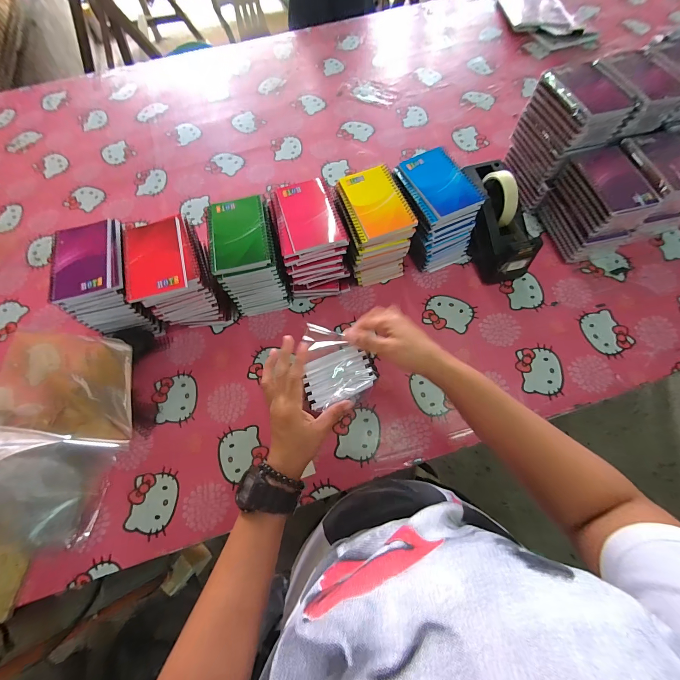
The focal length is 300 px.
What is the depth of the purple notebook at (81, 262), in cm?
45.5
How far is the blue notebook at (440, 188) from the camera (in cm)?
49.4
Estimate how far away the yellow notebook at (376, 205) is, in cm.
48.4
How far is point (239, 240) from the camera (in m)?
0.465
